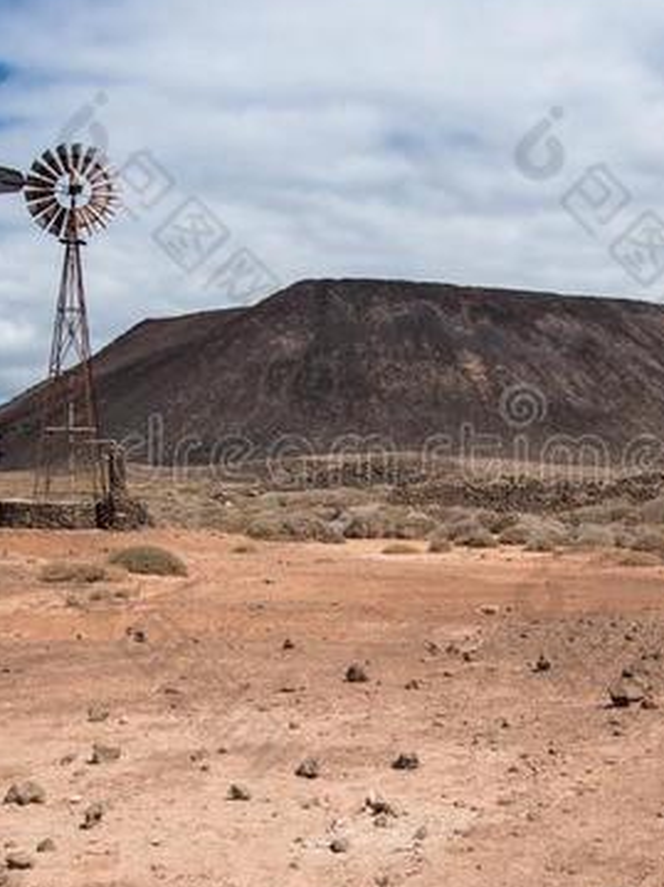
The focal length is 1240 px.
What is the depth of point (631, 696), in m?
9.711
